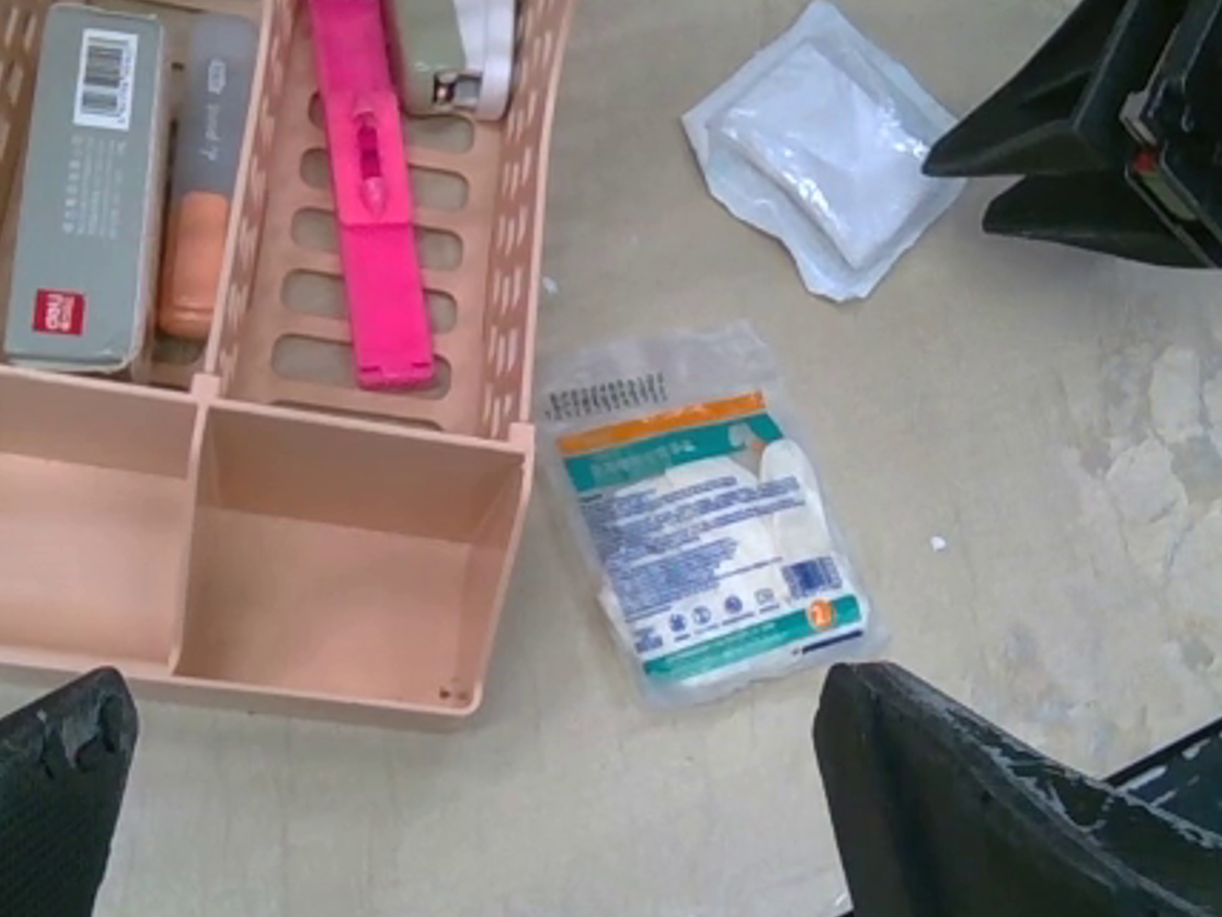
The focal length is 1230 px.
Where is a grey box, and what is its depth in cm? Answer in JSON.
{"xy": [95, 144], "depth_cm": 34.3}
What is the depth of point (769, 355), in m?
0.439
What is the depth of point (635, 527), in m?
0.404
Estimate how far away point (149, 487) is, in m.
0.349
